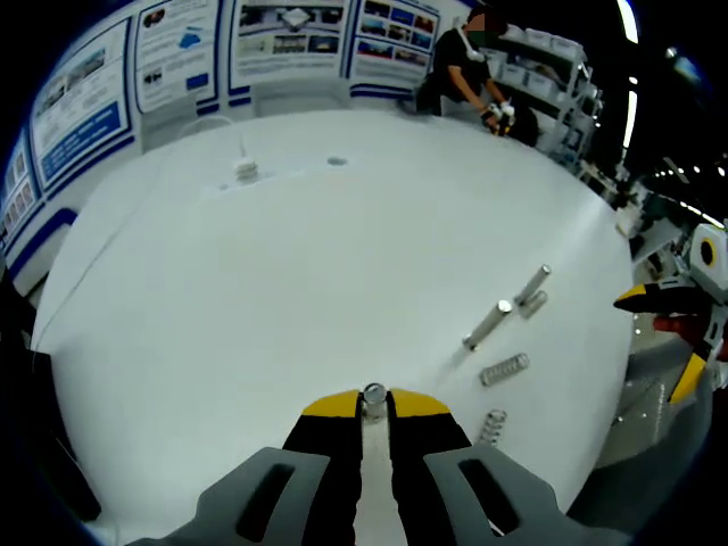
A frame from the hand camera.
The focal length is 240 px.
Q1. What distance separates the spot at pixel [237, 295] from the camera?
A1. About 201 mm

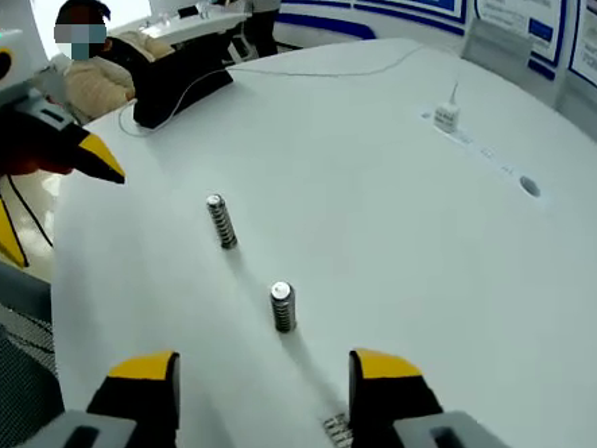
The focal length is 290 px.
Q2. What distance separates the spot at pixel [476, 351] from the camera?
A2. About 183 mm

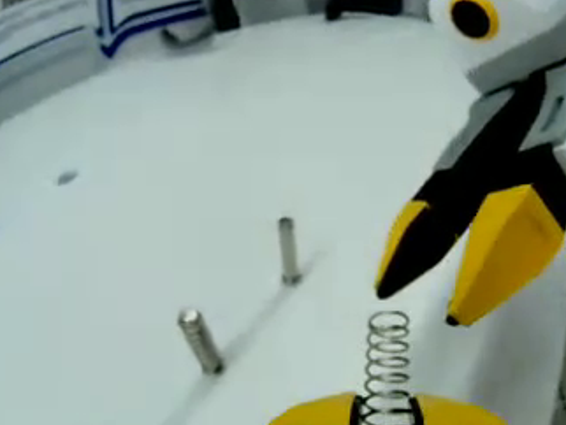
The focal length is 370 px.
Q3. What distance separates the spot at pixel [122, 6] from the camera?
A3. About 1919 mm

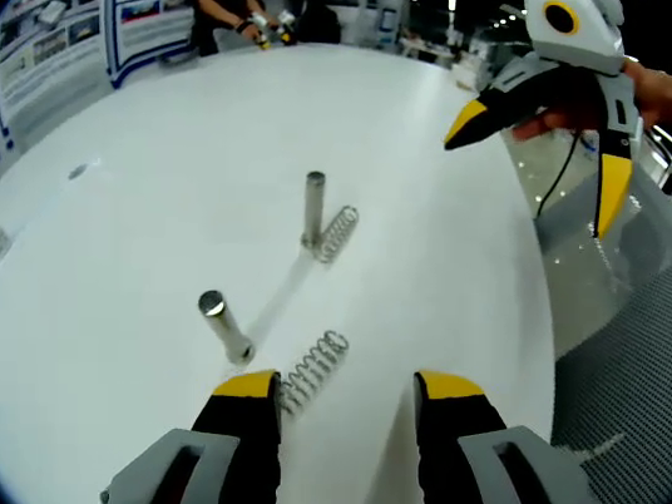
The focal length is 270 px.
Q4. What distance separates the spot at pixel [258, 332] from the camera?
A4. About 147 mm

